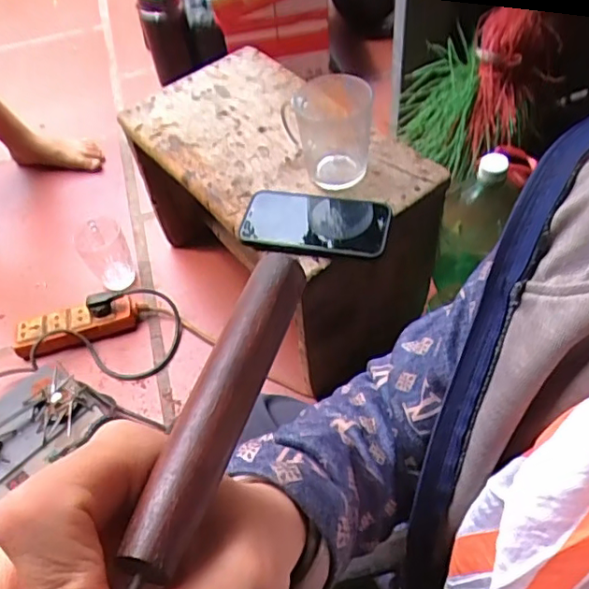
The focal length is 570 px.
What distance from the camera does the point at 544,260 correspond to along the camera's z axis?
250 mm

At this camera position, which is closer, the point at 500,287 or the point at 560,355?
the point at 560,355

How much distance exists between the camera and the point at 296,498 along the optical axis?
0.217 m

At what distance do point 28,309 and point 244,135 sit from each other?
0.513 metres

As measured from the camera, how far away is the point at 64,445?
72.4 centimetres

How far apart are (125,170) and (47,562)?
1023 mm

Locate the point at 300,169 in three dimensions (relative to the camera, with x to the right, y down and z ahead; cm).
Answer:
(0.7, -15.1, 69.2)

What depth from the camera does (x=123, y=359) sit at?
87.5 centimetres

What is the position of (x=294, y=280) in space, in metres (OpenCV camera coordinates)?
(0.000, -0.005, 0.208)

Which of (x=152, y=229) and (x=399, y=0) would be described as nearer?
(x=399, y=0)

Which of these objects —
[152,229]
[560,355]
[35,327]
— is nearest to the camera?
[560,355]

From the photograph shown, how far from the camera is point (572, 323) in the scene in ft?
0.756

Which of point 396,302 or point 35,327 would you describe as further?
point 35,327

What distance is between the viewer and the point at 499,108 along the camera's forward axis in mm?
825

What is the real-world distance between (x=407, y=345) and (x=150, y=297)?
0.618 m

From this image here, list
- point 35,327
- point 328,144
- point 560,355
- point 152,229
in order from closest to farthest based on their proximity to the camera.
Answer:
point 560,355 → point 328,144 → point 35,327 → point 152,229

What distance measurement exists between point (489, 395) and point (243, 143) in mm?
535

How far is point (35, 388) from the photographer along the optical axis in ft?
2.516

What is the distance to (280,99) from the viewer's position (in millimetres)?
781

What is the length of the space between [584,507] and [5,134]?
108.8 cm

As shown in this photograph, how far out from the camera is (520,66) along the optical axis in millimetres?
802

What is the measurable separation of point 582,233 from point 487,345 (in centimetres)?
6.5

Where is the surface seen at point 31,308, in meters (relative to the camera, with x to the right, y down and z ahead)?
(-0.450, 0.025, 0.976)
